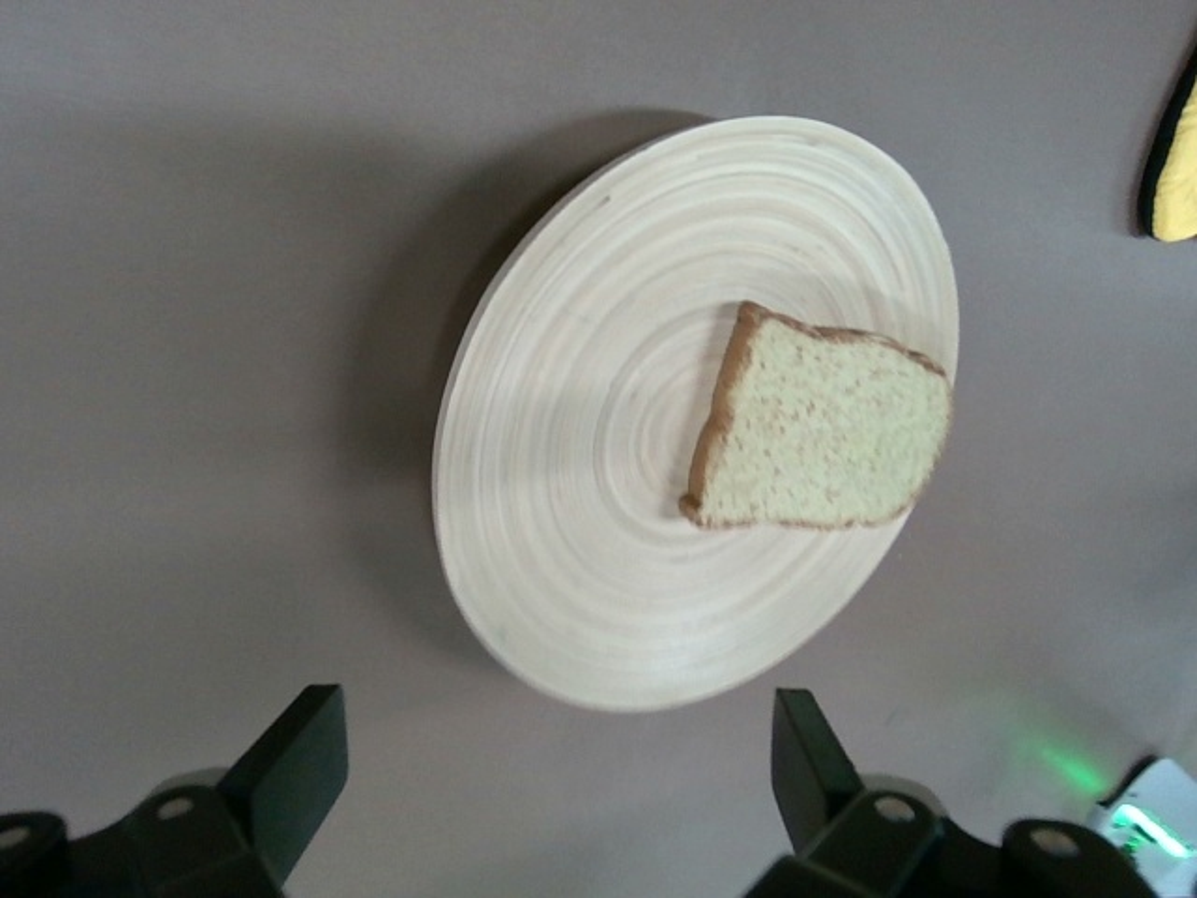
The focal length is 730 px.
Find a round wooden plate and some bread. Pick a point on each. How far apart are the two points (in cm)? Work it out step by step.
Round wooden plate: pixel (625, 608), depth ≈ 39.0 cm
Bread: pixel (825, 431), depth ≈ 38.8 cm
Difference in the image plane ≈ 14.3 cm
Depth difference = 39.0 - 38.8 = 0.2 cm
Distance = sqrt(difference in the image plane^2 + depth difference^2) = sqrt(14.3^2 + 0.2^2) = 14.3 cm
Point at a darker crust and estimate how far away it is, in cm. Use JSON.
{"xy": [750, 317], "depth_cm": 35.0}
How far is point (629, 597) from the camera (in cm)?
39.0
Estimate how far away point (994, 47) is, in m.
0.391
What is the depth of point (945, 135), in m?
0.401
